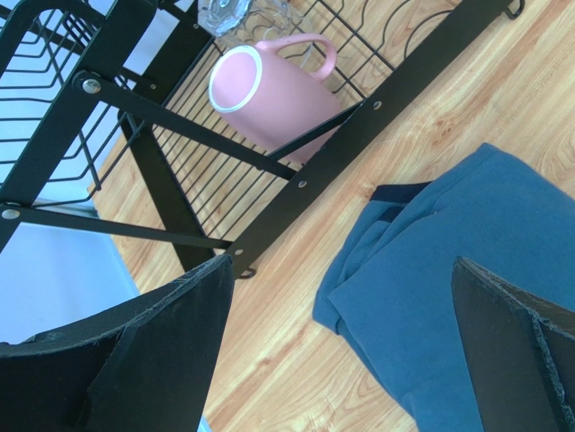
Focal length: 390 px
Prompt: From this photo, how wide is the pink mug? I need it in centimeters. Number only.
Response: 10.0

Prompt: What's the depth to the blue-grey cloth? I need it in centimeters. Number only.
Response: 27.5

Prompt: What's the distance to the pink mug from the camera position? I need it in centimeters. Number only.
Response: 30.7

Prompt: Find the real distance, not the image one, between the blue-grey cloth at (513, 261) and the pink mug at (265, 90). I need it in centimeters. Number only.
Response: 22.7

